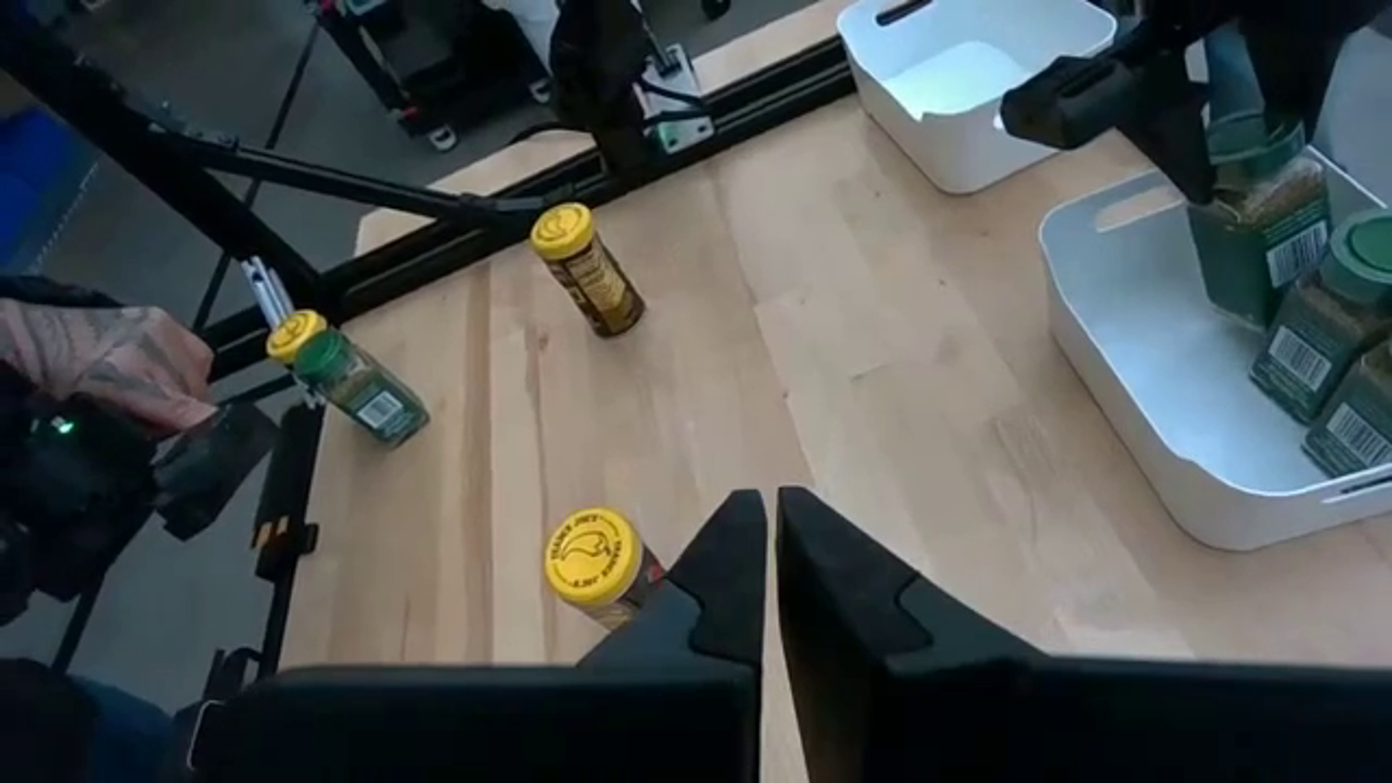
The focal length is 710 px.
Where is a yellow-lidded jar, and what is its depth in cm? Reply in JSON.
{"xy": [601, 566], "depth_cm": 34.5}
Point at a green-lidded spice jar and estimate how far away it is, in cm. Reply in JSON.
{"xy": [1258, 229], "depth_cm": 33.2}
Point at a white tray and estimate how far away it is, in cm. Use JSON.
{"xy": [1158, 351], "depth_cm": 41.3}
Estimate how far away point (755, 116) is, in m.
0.67
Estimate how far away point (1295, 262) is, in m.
0.34
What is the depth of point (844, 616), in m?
0.07
